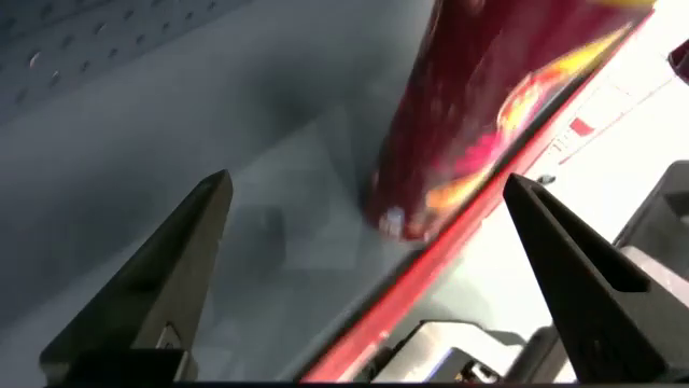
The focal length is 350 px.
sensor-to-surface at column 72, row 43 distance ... 27.1 centimetres
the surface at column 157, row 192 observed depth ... 25.9 centimetres
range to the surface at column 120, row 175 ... 26.2 centimetres
